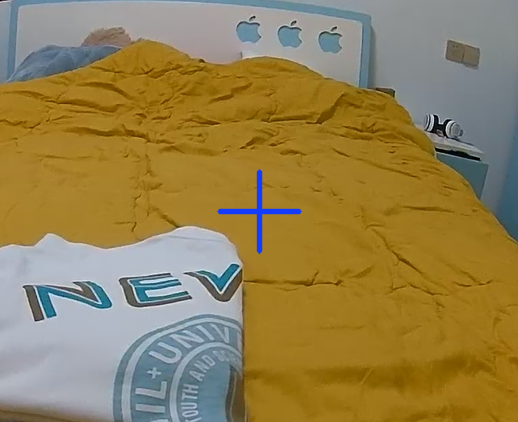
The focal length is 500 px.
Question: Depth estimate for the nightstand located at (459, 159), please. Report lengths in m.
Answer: 1.88

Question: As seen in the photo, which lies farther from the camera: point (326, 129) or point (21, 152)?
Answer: point (326, 129)

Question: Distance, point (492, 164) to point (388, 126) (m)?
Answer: 1.07

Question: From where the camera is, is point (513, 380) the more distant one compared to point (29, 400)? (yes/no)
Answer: yes

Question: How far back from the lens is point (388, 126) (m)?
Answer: 1.58

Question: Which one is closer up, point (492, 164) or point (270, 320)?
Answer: point (270, 320)

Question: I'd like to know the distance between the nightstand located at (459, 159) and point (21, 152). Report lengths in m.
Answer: 1.57

